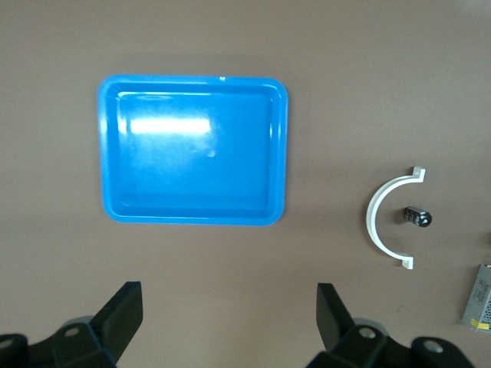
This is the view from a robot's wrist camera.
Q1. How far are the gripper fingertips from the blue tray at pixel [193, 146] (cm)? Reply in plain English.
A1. Right now, the blue tray is 42.7 cm from the gripper tips.

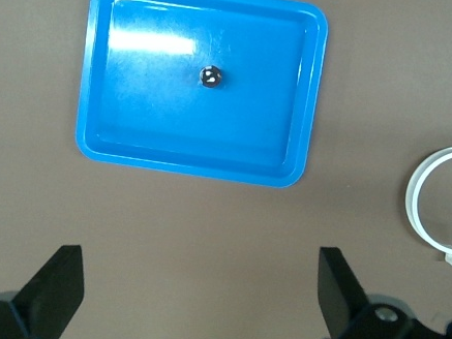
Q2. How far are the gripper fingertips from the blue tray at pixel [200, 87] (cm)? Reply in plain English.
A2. Right now, the blue tray is 44.4 cm from the gripper tips.

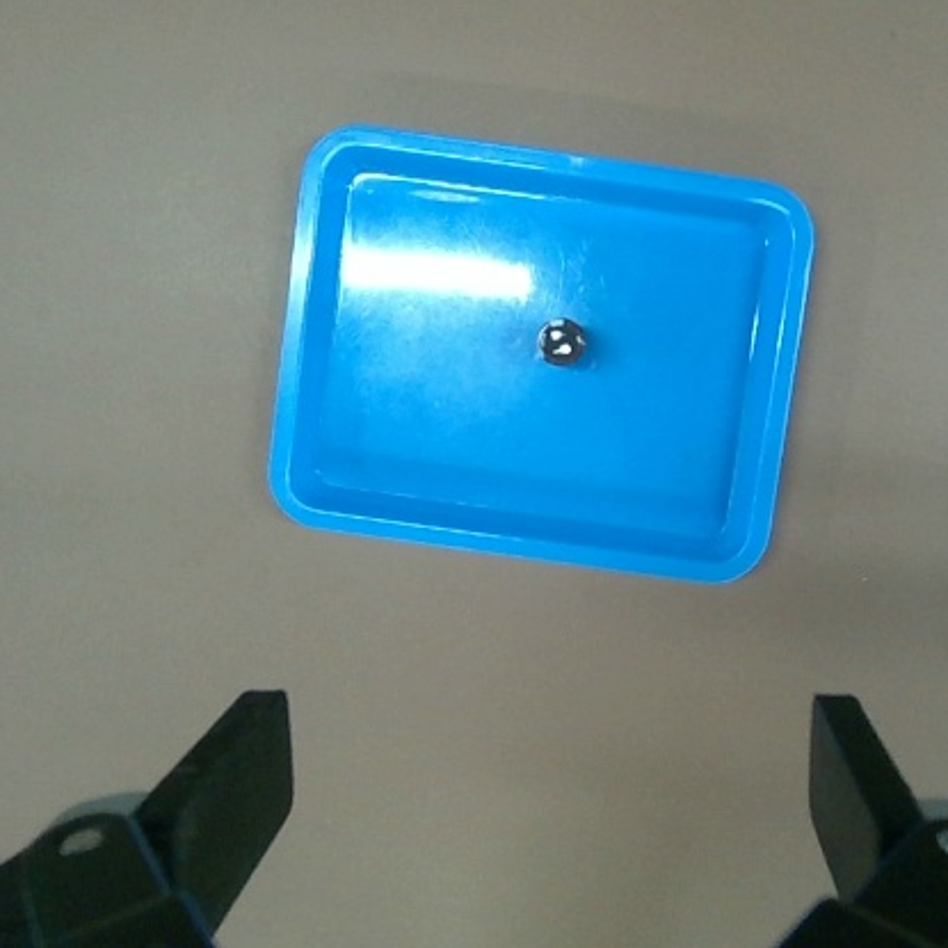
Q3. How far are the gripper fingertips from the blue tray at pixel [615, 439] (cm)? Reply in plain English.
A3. Right now, the blue tray is 44.7 cm from the gripper tips.

